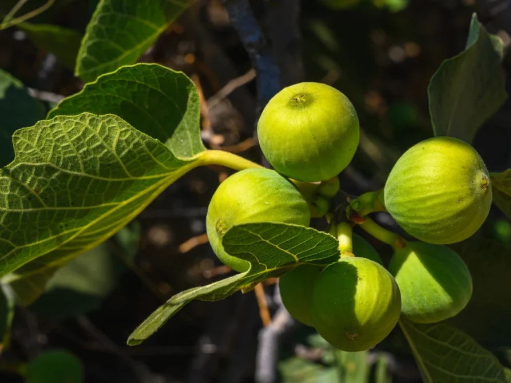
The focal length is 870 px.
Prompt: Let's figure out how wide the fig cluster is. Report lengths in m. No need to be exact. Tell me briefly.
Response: A grasp on the fig cluster requires a jaw opening of about 0.10 m.

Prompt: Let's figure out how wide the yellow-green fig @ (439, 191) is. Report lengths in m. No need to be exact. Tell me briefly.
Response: A grasp on the yellow-green fig @ (439, 191) requires a jaw opening of about 0.04 m.

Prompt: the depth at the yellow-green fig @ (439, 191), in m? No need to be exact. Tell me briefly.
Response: From the viewpoint of this photo, the yellow-green fig @ (439, 191) is 0.32 m away.

